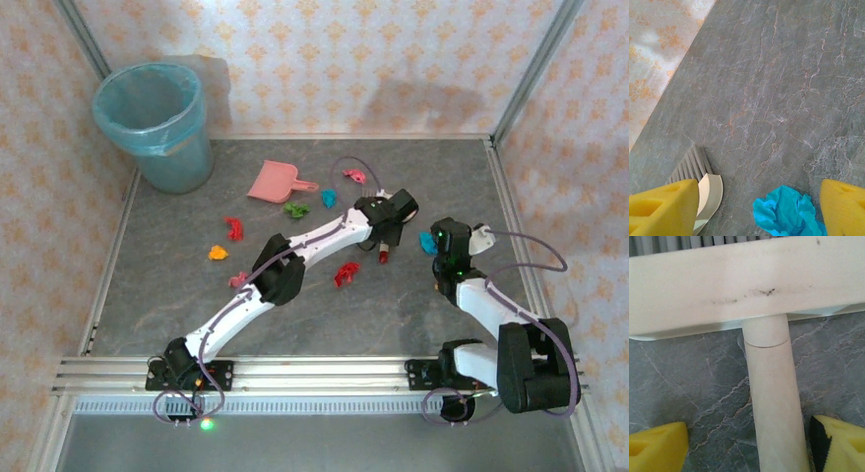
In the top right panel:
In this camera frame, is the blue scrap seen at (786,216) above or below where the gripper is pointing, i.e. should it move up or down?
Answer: Down
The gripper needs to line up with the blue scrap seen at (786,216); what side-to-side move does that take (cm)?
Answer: Right 2.3 cm
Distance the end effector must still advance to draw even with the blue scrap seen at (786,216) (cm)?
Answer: Roughly 4.0 cm
